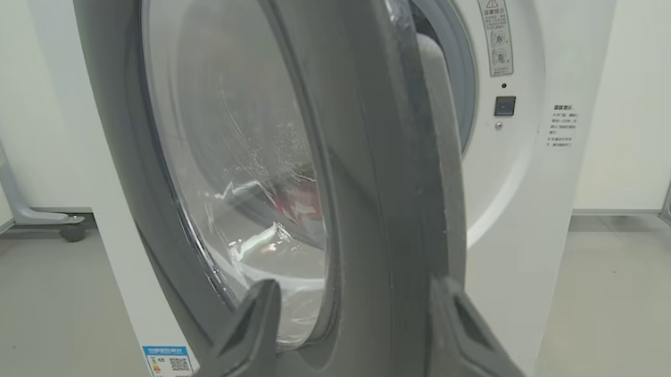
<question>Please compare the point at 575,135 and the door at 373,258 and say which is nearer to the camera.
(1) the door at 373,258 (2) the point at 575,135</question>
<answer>(1)</answer>
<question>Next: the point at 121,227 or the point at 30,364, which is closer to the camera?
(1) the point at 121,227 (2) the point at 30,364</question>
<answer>(1)</answer>
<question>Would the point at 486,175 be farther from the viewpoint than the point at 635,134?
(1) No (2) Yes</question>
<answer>(1)</answer>
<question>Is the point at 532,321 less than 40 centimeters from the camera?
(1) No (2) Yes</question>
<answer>(1)</answer>
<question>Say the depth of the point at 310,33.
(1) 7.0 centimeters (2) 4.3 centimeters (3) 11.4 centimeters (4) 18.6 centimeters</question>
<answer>(3)</answer>
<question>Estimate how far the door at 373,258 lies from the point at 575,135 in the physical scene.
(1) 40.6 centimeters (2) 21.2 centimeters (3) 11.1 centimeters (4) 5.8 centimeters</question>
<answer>(1)</answer>
